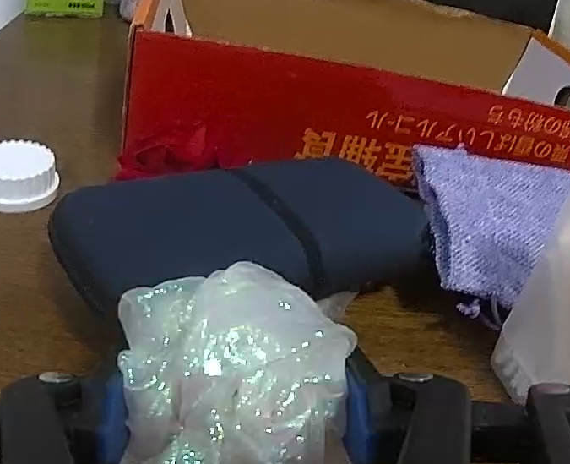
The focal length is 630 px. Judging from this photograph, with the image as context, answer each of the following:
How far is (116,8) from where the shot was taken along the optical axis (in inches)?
22.64

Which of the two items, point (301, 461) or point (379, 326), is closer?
point (301, 461)

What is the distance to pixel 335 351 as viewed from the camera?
0.422ft

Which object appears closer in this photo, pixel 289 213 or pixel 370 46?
pixel 289 213

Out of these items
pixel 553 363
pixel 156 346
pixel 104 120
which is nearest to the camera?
pixel 156 346

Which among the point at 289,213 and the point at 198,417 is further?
the point at 289,213

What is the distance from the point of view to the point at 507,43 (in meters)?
0.525

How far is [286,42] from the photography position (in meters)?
0.513

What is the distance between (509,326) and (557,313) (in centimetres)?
2.9

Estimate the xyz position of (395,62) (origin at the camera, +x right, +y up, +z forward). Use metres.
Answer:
(0.097, 0.146, 0.529)

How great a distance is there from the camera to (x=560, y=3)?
571 mm

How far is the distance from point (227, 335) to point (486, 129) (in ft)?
0.773

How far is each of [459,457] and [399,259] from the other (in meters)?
0.160

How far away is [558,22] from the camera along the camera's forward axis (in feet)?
1.905

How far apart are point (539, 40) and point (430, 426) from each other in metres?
0.511

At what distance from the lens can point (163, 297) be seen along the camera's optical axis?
0.137m

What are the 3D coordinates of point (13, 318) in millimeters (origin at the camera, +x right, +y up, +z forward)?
(-96, -32, 209)

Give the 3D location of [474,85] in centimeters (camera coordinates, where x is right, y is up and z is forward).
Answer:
(17.3, 13.0, 54.6)

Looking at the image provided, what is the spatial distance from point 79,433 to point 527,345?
171 mm

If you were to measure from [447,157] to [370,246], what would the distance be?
83 millimetres

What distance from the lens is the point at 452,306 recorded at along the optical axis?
268 mm

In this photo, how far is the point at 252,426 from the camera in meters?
0.117

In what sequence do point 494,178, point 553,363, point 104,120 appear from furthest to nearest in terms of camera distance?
point 104,120 → point 494,178 → point 553,363
